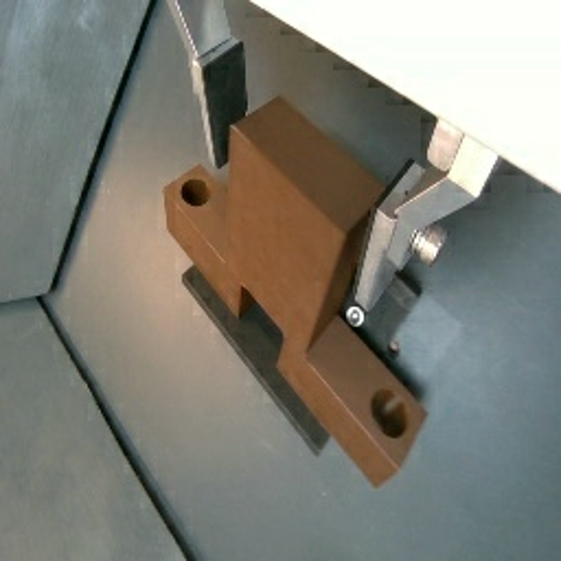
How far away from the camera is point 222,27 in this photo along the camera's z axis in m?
0.137

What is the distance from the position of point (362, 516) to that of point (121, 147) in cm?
28.9

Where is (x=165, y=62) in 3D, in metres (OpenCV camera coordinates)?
(-0.088, -0.133, 0.276)

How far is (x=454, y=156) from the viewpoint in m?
0.090

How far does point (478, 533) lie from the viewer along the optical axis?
7.39 inches

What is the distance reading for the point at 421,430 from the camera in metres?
0.199

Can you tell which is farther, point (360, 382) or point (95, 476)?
point (95, 476)

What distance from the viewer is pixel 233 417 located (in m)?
0.256

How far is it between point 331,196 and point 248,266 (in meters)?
0.062

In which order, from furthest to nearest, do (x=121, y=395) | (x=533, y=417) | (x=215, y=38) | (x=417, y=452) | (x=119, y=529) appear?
(x=121, y=395) > (x=119, y=529) > (x=417, y=452) > (x=533, y=417) > (x=215, y=38)

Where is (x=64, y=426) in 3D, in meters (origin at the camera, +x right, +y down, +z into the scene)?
(-0.187, 0.098, 0.303)

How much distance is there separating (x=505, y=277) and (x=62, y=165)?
0.343 m

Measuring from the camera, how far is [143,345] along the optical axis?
0.295 metres

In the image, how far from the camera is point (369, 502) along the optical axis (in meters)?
0.214

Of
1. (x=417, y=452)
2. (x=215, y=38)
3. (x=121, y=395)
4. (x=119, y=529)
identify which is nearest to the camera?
(x=215, y=38)

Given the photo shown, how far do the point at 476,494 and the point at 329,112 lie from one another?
189mm

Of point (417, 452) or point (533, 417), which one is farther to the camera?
point (417, 452)

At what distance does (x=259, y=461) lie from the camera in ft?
0.811

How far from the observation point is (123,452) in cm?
30.2

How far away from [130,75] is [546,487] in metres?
0.359

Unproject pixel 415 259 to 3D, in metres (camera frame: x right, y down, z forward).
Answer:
(0.082, -0.009, 0.199)

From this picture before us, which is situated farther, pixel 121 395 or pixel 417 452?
pixel 121 395
